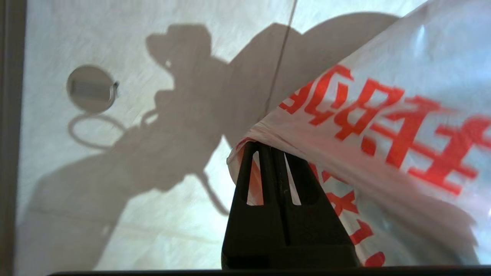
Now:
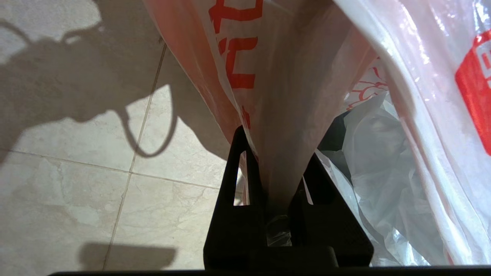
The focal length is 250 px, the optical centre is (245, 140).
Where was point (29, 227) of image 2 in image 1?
out of view
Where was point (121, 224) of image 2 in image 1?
out of view
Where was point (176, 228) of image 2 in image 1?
out of view
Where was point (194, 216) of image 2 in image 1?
out of view
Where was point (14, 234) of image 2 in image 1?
out of view
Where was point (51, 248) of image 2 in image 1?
out of view
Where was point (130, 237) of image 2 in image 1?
out of view
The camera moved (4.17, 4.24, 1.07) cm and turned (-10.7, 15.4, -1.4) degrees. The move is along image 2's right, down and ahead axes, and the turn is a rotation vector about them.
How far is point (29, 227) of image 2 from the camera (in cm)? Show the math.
In image 1: out of view, so can't triangulate
Depth ≈ 36.0 cm
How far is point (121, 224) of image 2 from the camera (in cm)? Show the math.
In image 1: out of view, so can't triangulate
Depth ≈ 39.7 cm
